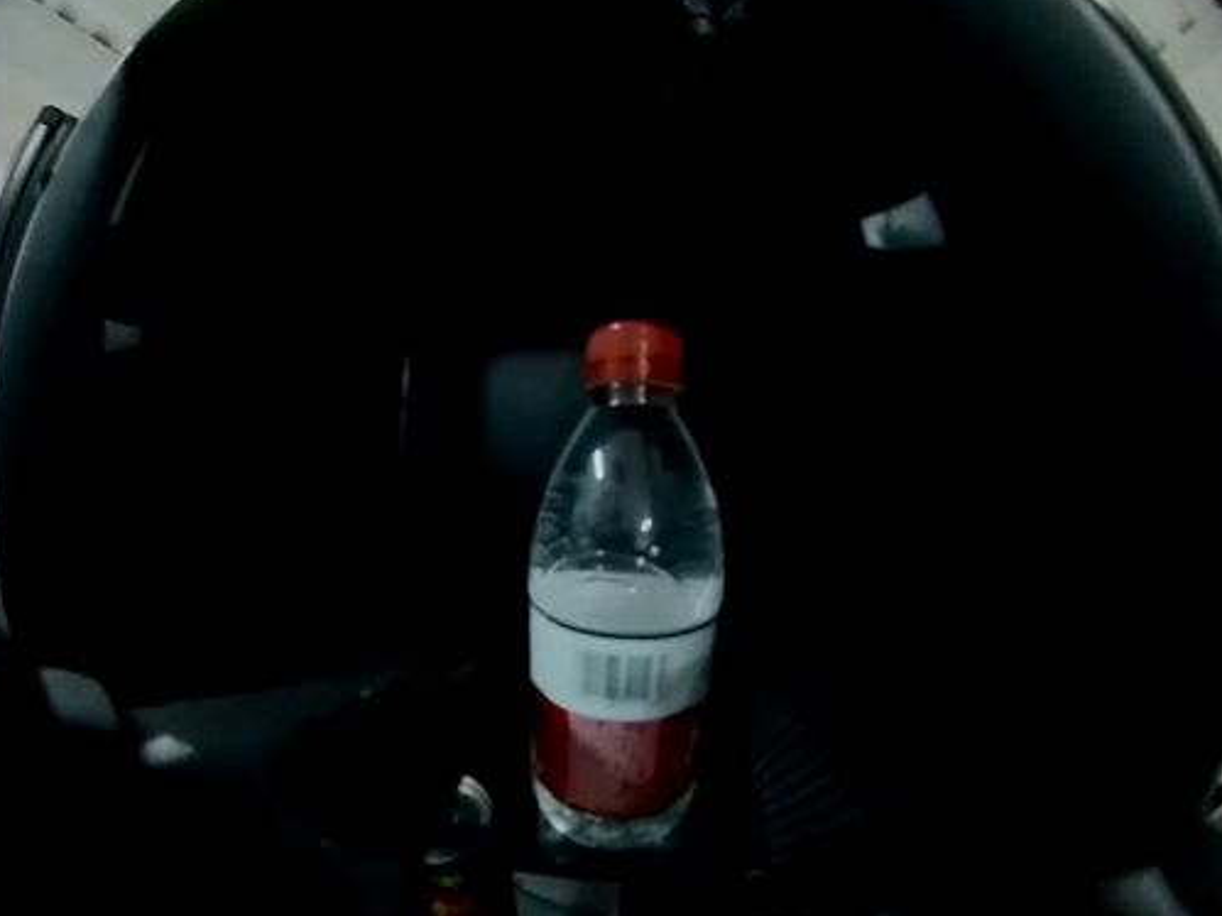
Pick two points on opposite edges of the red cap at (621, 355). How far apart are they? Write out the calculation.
True size ~ 2.9 cm
Edge pixels: (586, 355), (682, 355)
Size in pixels = 682 - 586 = 96 px
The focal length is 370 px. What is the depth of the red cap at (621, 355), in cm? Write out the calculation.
Depth = focal length * true size / size in pixels = 370 * 2.9 / 96 = 11.2 cm
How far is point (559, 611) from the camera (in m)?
0.07
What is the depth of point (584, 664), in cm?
7.2
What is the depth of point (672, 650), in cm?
7.1
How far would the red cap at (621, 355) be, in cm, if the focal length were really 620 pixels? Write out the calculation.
Depth = focal length * true size / size in pixels = 620 * 2.9 / 96 = 18.7 cm
